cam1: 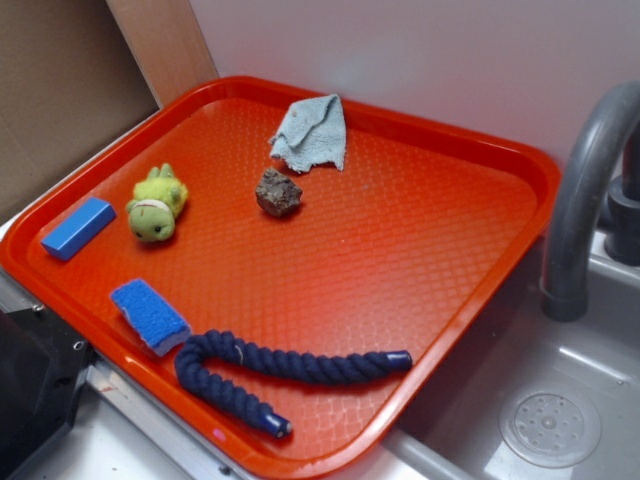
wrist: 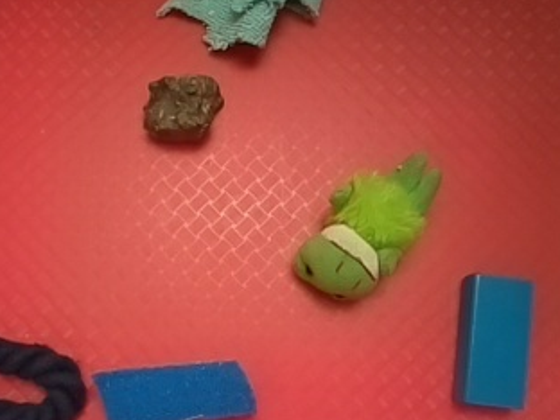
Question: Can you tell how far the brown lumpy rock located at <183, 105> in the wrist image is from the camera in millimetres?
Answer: Roughly 293 millimetres from the viewpoint.

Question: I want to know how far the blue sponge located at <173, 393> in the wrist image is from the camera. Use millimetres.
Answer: Depth: 261 millimetres.

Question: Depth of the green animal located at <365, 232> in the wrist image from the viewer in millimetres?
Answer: Its depth is about 274 millimetres.

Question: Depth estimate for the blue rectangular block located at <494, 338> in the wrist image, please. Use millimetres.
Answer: Roughly 289 millimetres from the viewpoint.

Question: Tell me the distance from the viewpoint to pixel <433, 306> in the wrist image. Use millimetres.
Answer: Looks like 300 millimetres.

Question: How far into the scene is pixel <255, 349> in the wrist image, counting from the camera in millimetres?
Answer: Somewhere near 283 millimetres.

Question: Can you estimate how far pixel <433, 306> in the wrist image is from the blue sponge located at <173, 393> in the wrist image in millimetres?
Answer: Somewhere around 135 millimetres.

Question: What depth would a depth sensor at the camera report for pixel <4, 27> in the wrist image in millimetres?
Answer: That's 306 millimetres.

